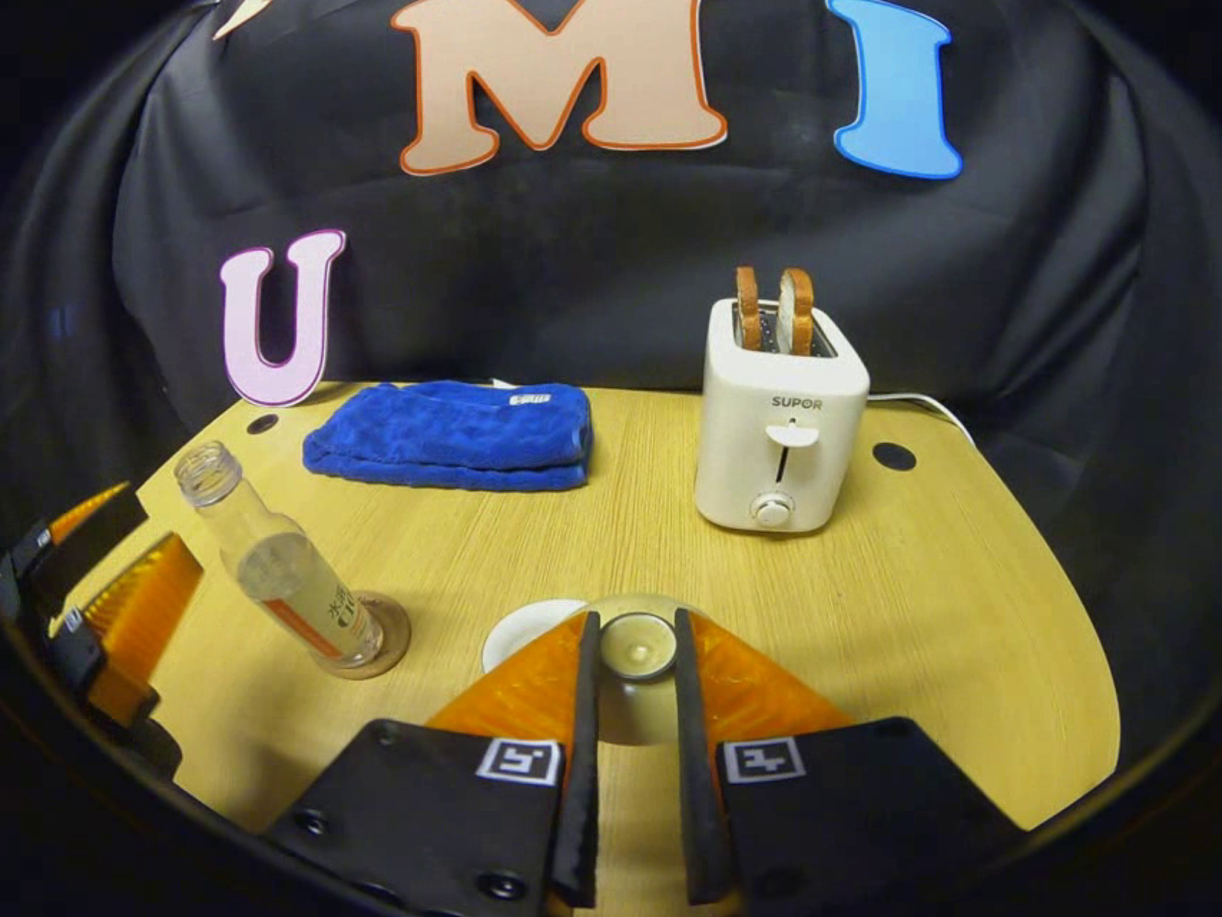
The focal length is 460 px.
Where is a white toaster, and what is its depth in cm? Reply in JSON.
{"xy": [782, 400], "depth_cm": 31.2}
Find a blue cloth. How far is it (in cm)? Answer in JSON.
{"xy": [444, 433], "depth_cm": 49.5}
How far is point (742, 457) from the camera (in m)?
0.345
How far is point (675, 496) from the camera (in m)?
0.443
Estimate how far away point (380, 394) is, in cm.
56.8
